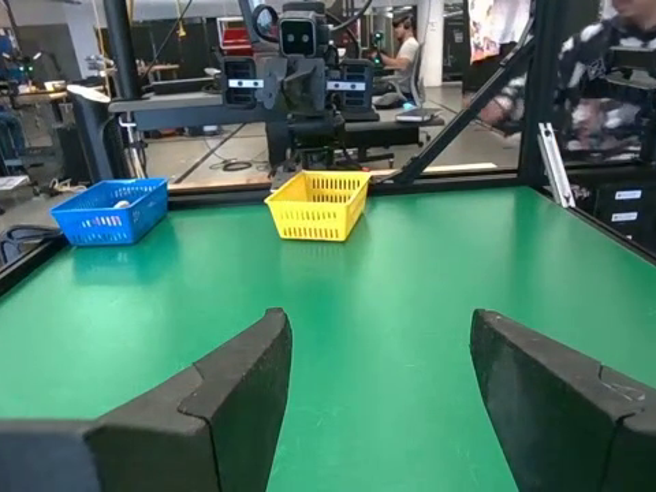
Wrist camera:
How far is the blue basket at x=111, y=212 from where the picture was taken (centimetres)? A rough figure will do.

59

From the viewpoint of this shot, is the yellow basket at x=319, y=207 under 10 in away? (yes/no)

No.

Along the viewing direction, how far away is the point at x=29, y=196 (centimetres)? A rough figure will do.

362

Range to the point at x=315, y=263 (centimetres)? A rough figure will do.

53

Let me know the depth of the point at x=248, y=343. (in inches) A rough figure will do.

3

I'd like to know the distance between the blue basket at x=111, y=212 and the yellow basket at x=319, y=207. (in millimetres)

274

